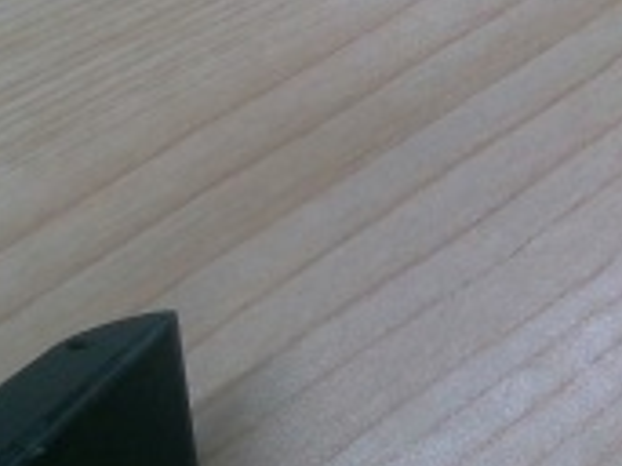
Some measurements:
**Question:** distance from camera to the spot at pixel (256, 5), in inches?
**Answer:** ~5.5 in

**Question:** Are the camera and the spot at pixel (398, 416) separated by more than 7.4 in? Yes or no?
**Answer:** no

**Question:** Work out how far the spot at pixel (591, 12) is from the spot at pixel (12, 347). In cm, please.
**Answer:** ~10.0 cm

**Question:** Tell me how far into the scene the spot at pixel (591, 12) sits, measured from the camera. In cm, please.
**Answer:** ~12.6 cm

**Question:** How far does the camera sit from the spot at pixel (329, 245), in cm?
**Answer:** ~11.3 cm

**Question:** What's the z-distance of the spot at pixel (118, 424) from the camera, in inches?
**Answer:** ~3.0 in

